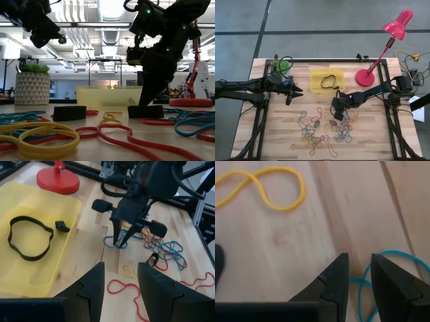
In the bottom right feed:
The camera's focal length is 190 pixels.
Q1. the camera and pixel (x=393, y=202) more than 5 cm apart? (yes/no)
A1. Yes

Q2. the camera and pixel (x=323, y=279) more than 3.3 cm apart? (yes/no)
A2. Yes

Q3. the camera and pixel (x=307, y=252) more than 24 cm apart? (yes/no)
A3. No

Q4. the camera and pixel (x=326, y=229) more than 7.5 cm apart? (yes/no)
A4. Yes

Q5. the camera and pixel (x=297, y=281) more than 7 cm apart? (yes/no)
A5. Yes

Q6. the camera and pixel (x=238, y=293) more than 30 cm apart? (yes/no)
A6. No

